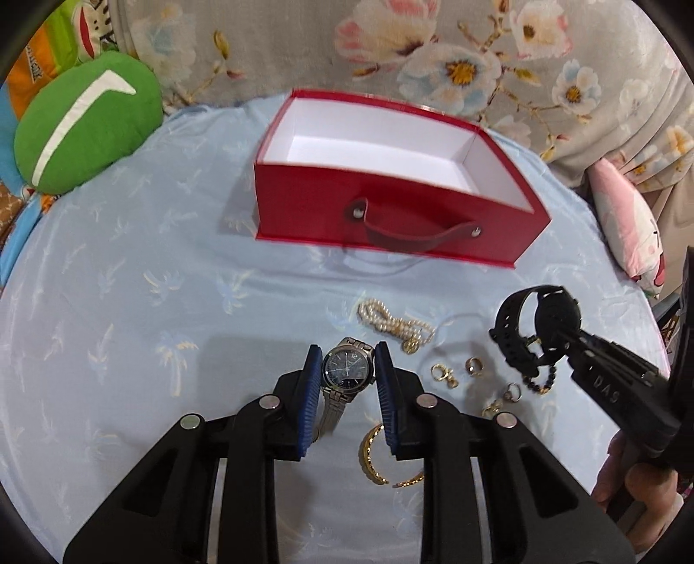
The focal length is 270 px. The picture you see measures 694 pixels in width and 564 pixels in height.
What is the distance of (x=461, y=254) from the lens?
29.6cm

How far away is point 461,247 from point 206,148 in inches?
16.14

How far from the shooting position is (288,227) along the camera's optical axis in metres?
0.260

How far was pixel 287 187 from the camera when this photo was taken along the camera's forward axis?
21.8 cm

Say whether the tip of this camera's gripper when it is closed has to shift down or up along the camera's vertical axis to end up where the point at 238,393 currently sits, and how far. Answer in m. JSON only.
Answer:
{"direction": "down", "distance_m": 0.050}

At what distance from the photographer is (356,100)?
35.1 centimetres

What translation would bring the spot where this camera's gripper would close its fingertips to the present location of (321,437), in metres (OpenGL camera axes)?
(-0.018, -0.078, -0.039)

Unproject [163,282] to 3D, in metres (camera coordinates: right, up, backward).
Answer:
(-0.179, 0.000, -0.217)

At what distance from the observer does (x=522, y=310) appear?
0.270 metres

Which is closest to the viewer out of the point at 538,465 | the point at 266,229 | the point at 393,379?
the point at 538,465

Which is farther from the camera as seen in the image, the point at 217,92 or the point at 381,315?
the point at 217,92

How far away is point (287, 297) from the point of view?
0.763 feet

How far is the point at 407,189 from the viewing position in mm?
221

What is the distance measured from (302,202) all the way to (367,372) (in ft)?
0.550

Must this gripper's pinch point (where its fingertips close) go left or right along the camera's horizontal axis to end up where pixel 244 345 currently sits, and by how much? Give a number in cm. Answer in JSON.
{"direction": "left", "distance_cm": 8.2}

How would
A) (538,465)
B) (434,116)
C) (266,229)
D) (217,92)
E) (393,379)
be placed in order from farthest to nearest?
(217,92), (434,116), (266,229), (393,379), (538,465)

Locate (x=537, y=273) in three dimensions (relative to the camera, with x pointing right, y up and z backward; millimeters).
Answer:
(276, 11, -316)

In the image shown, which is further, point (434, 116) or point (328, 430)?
point (434, 116)

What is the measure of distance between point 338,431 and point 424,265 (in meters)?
0.191

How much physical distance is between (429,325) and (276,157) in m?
0.254

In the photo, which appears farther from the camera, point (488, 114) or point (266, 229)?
point (488, 114)

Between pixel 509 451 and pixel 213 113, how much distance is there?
1.953 ft

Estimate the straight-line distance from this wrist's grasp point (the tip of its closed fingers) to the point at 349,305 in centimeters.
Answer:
10.9

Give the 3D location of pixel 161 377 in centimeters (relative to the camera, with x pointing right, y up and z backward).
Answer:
(-15.0, -7.8, -16.8)

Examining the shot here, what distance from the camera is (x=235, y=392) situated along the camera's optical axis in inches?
6.96

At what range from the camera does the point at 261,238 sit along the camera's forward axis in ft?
0.878

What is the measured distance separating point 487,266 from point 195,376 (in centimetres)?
33.4
